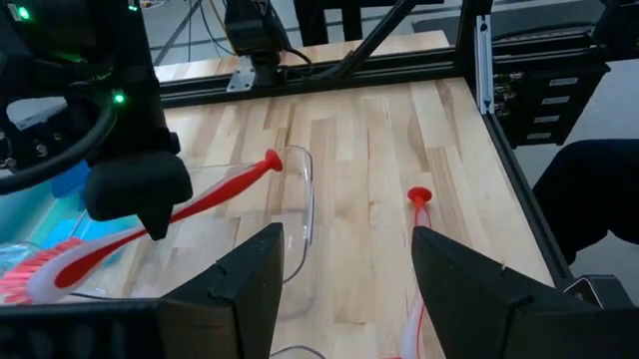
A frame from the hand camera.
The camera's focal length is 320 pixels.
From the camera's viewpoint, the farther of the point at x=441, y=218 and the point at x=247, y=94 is the point at x=247, y=94.
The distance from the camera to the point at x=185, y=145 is 577 mm.
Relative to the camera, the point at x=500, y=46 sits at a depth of 589 mm.
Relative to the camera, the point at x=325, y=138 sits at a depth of 533 mm.
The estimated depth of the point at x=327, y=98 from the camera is 604 mm.
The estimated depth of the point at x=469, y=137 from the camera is 487 mm.
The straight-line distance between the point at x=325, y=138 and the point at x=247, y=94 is 208 mm.
